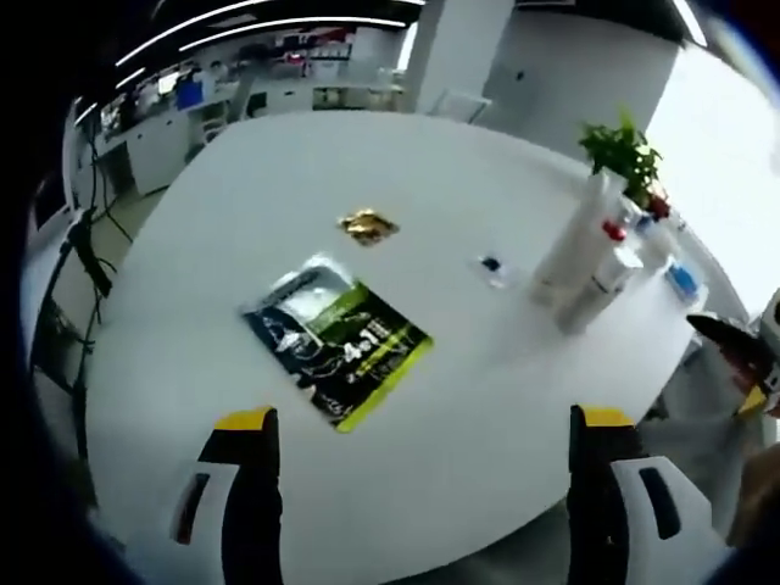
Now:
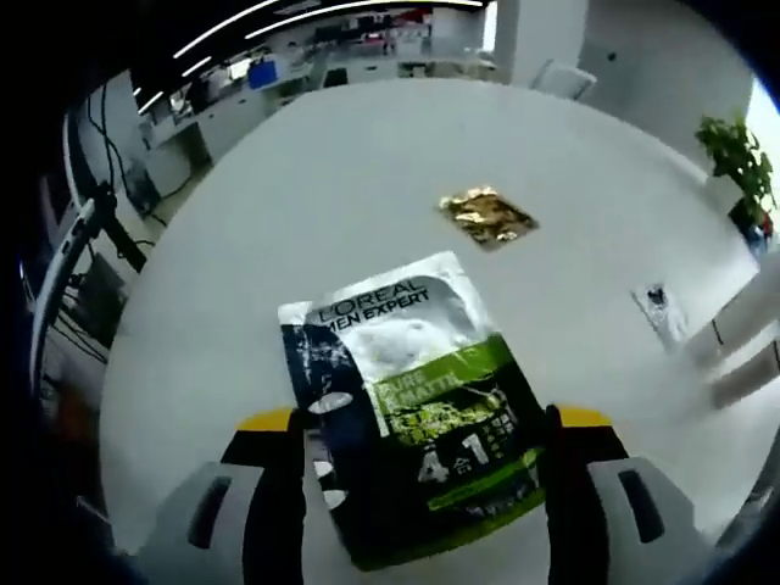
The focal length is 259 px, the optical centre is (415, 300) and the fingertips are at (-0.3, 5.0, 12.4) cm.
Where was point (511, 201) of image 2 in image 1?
[383, 216]
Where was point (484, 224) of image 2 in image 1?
[364, 232]
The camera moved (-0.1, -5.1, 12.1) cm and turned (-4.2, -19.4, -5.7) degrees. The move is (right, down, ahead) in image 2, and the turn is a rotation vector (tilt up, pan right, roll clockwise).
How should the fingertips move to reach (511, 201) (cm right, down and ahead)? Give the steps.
In image 1: (383, 216)
Lens distortion: too large to triangulate
Estimated depth ≈ 21.2 cm
Right of the camera ≈ 8.7 cm
Down from the camera ≈ -9.0 cm
Offset = (right, down, depth) − fingertips = (8.7, -9.0, 21.2) − (-0.3, 5.0, 12.4) = (9.0, -14.0, 8.8) cm
Between the fingers? no
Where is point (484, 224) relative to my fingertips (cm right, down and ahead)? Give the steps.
In image 1: (364, 232)
Lens distortion: too large to triangulate
Estimated depth ≈ 19.4 cm
Right of the camera ≈ 5.5 cm
Down from the camera ≈ -6.0 cm
Offset = (right, down, depth) − fingertips = (5.5, -6.0, 19.4) − (-0.3, 5.0, 12.4) = (5.8, -11.0, 7.0) cm
Between the fingers? no
